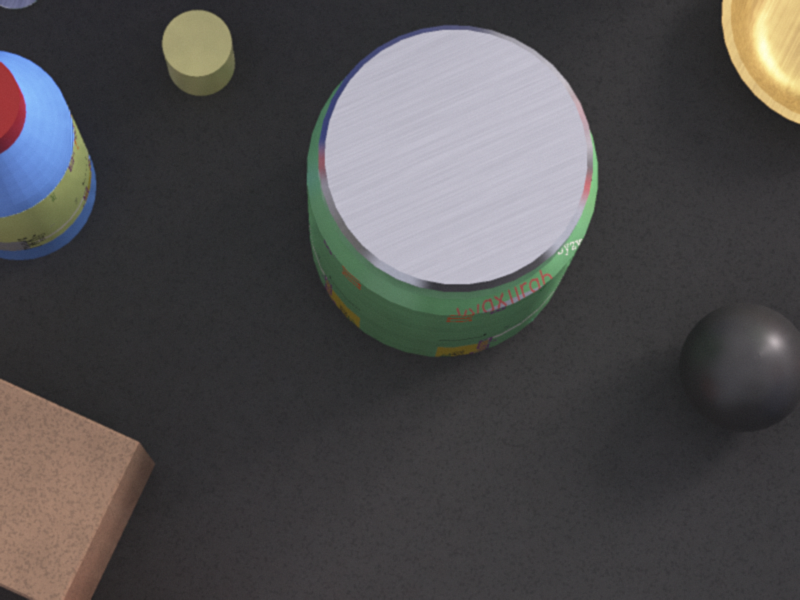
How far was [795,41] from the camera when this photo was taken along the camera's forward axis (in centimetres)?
73.5

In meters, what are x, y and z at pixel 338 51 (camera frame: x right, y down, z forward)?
(-0.022, -0.087, 0.733)

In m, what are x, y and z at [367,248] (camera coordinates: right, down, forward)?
(-0.010, -0.015, 0.616)

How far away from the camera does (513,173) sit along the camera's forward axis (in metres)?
0.62

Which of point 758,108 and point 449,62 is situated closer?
point 449,62

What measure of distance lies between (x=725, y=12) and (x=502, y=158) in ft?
0.45

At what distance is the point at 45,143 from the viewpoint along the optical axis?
640 mm

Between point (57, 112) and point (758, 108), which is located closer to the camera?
point (57, 112)

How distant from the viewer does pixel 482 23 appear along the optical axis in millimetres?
737

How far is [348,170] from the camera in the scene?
0.62m

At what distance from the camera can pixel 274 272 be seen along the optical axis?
71.8cm

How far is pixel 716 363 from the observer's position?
26.64 inches

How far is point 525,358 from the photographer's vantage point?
71.4 centimetres

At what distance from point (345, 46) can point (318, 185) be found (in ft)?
0.37

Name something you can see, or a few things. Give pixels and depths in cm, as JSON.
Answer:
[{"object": "cylinder", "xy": [198, 52], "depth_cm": 70.8}]

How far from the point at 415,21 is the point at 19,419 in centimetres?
20.4

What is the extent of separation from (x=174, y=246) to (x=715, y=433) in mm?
195
